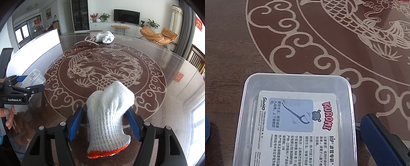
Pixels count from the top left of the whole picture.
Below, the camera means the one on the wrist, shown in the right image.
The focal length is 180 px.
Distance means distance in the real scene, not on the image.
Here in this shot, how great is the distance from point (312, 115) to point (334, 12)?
130 mm

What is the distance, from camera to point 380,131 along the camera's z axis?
0.091 meters

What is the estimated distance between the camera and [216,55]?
0.136 metres

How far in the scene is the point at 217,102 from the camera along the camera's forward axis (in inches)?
4.62

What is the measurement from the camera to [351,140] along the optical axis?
8.4 centimetres

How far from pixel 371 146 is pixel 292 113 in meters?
0.053

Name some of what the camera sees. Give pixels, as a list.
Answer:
- clear plastic container [292, 156]
- glass-topped table [218, 25]

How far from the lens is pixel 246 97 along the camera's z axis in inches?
3.46

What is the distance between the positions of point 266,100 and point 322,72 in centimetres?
6.2

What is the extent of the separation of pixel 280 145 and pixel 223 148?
0.051m

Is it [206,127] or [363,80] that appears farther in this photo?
[363,80]

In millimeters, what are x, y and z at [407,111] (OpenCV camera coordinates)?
(82, 25, 130)

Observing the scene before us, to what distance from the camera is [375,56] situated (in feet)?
0.502

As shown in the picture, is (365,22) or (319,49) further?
(365,22)

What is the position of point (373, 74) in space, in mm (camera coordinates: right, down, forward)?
(55, -6, 143)

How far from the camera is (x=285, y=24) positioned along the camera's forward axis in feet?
0.527

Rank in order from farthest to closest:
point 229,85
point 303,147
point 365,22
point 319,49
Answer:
point 365,22, point 319,49, point 229,85, point 303,147

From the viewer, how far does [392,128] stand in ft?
0.398
